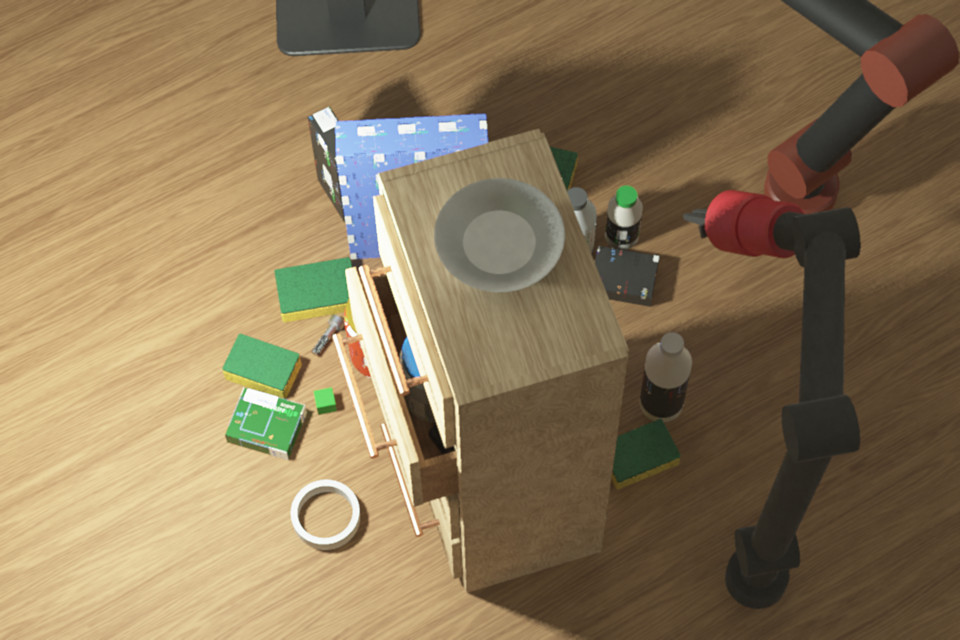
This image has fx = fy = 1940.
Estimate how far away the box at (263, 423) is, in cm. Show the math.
Physical span ≈ 9.5 cm
Opposite edges: (233, 414), (298, 433)
Apparent span = √((298 - 233)² + (433 - 414)²) = 68 px
Depth = focal length · physical span / apparent span = 1940 · 9.5 / 68 = 271.0 cm
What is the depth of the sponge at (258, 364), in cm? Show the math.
Physical span ≈ 10.1 cm
Opposite edges: (228, 354), (295, 377)
Apparent span = √((295 - 228)² + (377 - 354)²) = 71 px
Depth = focal length · physical span / apparent span = 1940 · 10.1 / 71 = 276.0 cm
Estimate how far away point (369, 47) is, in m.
2.955
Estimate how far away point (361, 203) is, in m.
2.660
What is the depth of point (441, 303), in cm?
208.6
